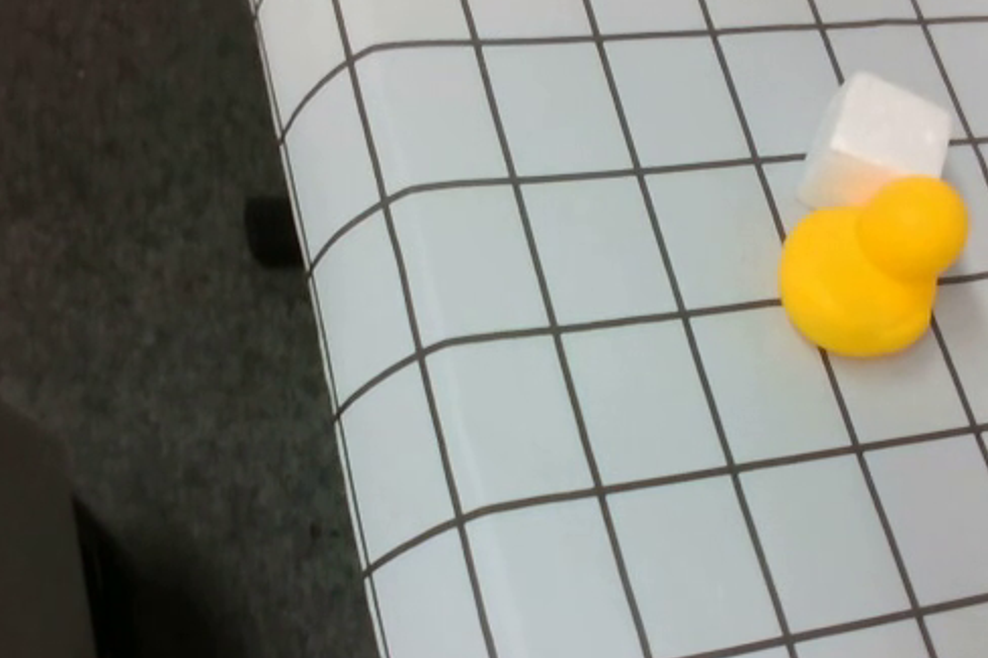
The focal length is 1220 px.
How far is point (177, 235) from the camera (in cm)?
105.9
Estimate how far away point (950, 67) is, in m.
0.438
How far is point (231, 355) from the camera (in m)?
1.029
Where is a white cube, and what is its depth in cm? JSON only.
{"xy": [875, 132], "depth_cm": 37.0}
